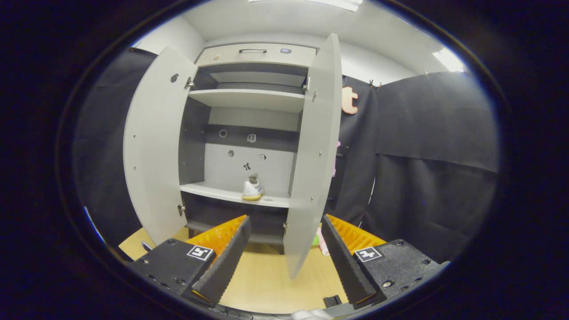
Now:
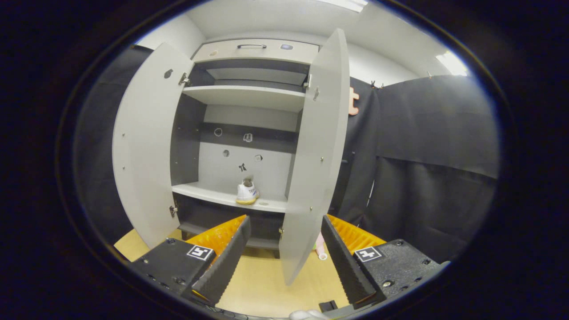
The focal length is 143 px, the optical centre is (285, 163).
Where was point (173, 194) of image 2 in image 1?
[181, 192]
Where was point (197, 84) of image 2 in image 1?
[202, 87]
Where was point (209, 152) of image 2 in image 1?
[214, 152]
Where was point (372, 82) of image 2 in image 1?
[371, 81]
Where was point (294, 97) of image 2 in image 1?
[295, 98]
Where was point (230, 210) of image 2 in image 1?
[236, 207]
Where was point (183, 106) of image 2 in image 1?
[189, 108]
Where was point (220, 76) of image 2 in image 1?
[223, 79]
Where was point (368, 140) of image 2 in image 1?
[368, 138]
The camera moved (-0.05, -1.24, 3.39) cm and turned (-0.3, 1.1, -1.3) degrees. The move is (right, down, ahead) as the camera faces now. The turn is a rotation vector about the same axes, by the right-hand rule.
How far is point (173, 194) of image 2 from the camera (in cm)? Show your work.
In image 1: (181, 192)
Lens distortion: too large to triangulate
Depth ~ 43.9 cm
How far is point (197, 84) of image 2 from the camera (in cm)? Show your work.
In image 1: (202, 87)
Lens distortion: too large to triangulate
Depth ~ 44.8 cm
